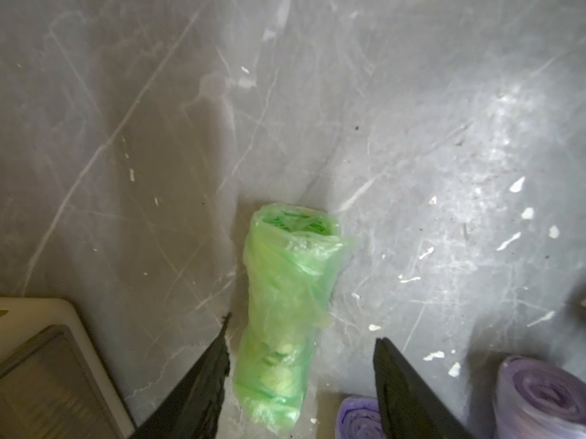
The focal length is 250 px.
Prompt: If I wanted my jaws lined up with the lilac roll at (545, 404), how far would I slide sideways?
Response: 109 mm right

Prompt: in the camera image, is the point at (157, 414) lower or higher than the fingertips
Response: lower

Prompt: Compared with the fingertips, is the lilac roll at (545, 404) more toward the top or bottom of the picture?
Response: bottom

